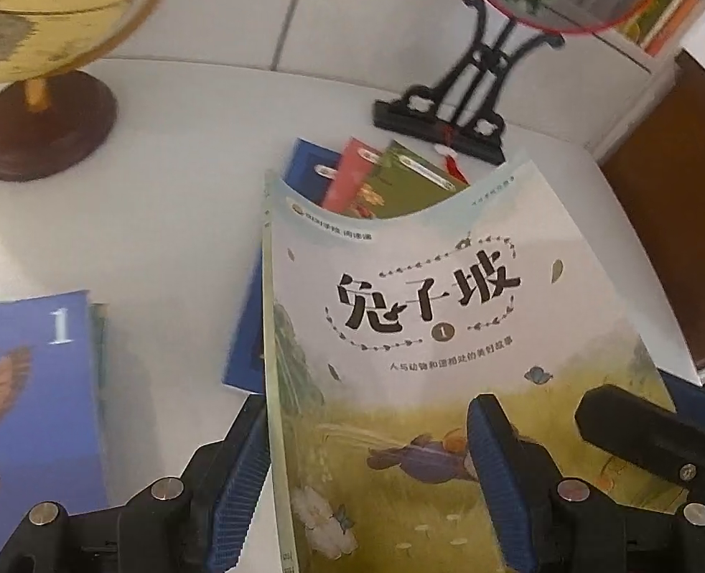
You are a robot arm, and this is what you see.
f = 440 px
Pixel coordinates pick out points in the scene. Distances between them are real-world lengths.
Query: How far would I have to move to get from pixel <99, 109> to pixel <98, 461> in a straight line?
Result: Approx. 276 millimetres.
Query: Would you say pixel <98, 461> or pixel <652, 378> is farther from the camera?
Result: Pixel <98, 461>.
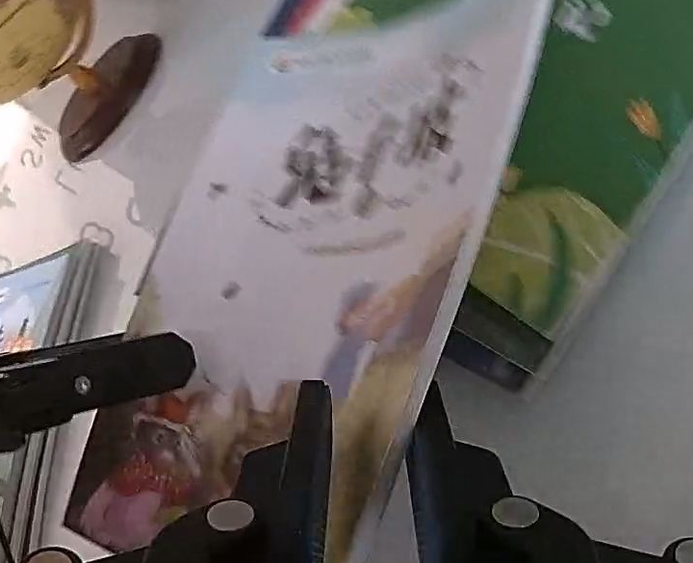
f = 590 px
Query: How far would I have to move to get from pixel <74, 542> to pixel <243, 121> in a straight line?
Result: Approx. 225 millimetres.
Query: Would you say pixel <111, 486> or pixel <243, 121> is farther from the camera?
Result: Pixel <243, 121>.
